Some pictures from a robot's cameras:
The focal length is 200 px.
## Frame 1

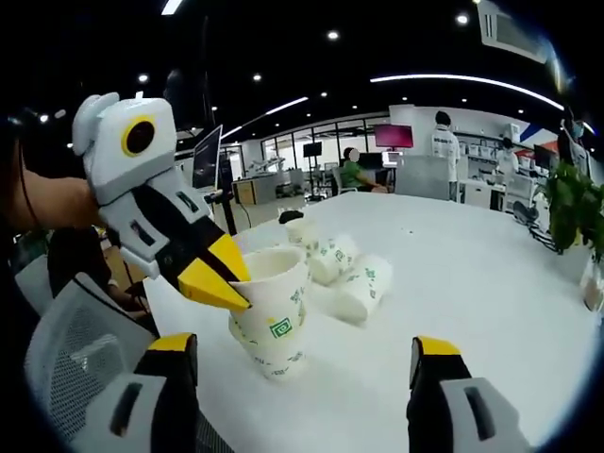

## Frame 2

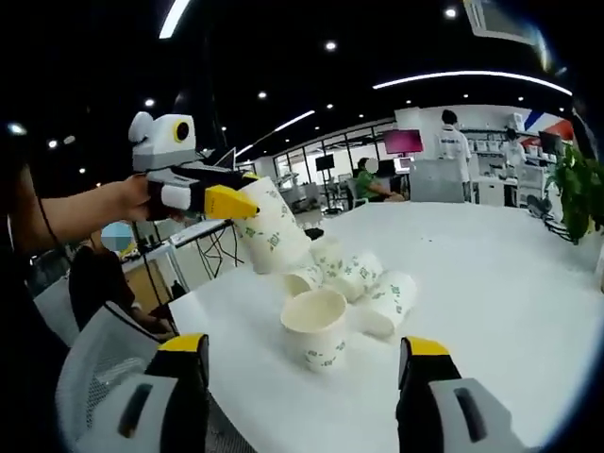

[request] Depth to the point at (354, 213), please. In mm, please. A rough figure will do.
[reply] Close to 1023mm.
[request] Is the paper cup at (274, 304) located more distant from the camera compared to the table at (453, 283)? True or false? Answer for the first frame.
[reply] false
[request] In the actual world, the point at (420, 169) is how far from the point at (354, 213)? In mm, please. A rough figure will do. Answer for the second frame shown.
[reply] About 906mm, straight-line.
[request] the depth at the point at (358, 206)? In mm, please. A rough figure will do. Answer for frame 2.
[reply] 2568mm from the camera.
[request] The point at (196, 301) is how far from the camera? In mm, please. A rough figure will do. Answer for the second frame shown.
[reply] I'd estimate 458mm.
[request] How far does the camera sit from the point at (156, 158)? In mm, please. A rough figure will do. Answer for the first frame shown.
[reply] Approximately 108mm.
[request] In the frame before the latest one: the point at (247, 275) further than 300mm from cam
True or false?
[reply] false
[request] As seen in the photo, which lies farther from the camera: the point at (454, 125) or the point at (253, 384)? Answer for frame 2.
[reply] The point at (454, 125) is more distant.
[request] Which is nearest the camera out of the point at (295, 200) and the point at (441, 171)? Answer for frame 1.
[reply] The point at (441, 171) is closer to the camera.
